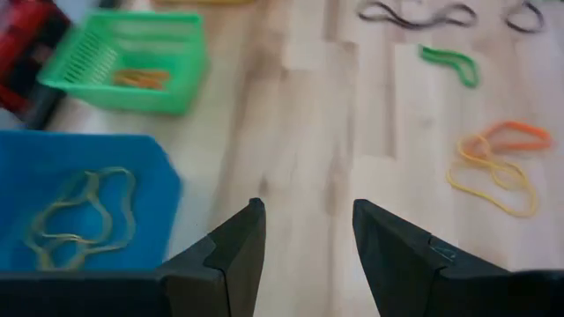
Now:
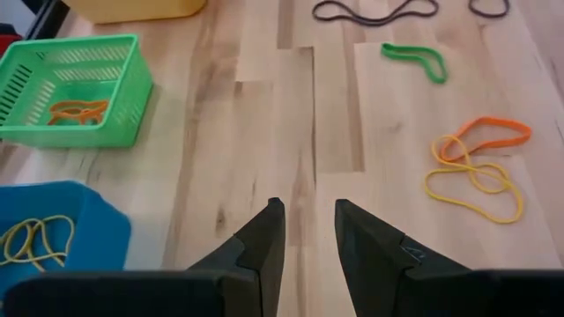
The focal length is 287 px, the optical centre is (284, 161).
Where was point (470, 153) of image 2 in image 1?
[493, 152]
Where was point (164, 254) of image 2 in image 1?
[209, 211]
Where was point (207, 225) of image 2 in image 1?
[250, 190]
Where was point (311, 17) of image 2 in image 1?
[356, 15]
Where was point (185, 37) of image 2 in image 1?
[237, 22]
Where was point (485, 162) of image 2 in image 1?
[506, 161]
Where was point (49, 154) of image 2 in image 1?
[109, 114]
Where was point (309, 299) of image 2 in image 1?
[338, 261]
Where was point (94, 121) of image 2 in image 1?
[151, 89]
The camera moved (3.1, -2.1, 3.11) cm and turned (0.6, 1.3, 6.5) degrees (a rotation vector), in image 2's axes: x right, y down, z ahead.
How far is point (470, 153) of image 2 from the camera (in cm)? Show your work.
In image 1: (493, 152)
Lens distortion: small
Corrected for the turn = (493, 152) rotated by (-0.6, -1.3, -6.5) degrees = (481, 132)
Shift in y = 132 - 153 = -21 px
Pixels from centre = 132 - 161 = -29 px
Depth = (focal length * move down - pixels from centre * move ahead) / shift = (287 * (-2.1) - (-29) * 3.11) / (-21) = (-602.7 - (-90.19)) / (-21) = -512.51 / (-21) = 24.4 cm
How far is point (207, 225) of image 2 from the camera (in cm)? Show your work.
In image 1: (250, 190)
Lens distortion: small
Corrected for the turn = (250, 190) rotated by (-0.6, -1.3, -6.5) degrees = (247, 197)
Shift in x = 247 - 207 = 40 px
Pixels from centre = 247 - 284 = -37 px
Depth = (focal length * move right - pixels from centre * move ahead) / shift = (287 * 3.1 - (-37) * 3.11) / 40 = (889.7 - (-115.07)) / 40 = 1004.77 / 40 = 25.1 cm
